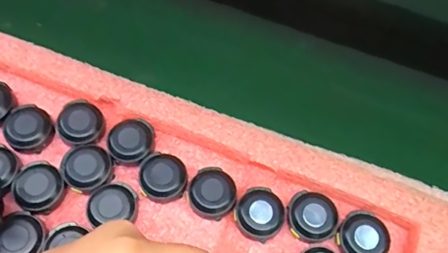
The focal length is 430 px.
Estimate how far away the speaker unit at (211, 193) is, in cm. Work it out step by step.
Endpoints: (211, 167), (211, 219)
Real span: about 3.2 cm
Apparent span = 219 - 167 = 52 px
Depth = focal length * real span / apparent span = 430 * 3.2 / 52 = 26.5 cm
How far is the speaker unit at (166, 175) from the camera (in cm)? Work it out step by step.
Endpoints: (138, 177), (187, 177)
Real span: about 3.0 cm
Apparent span = 187 - 138 = 49 px
Depth = focal length * real span / apparent span = 430 * 3.0 / 49 = 26.3 cm
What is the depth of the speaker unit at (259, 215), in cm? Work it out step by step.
Endpoints: (261, 187), (261, 242)
Real span: about 3.4 cm
Apparent span = 242 - 187 = 55 px
Depth = focal length * real span / apparent span = 430 * 3.4 / 55 = 26.6 cm
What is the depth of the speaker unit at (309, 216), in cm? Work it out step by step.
Endpoints: (312, 191), (312, 242)
Real span: about 3.1 cm
Apparent span = 242 - 191 = 51 px
Depth = focal length * real span / apparent span = 430 * 3.1 / 51 = 26.1 cm
